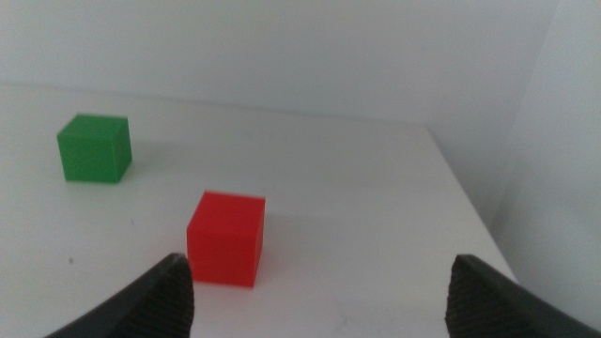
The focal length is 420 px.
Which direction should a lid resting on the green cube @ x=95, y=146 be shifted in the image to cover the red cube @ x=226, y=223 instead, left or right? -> right
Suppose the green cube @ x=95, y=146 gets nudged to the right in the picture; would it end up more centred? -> yes
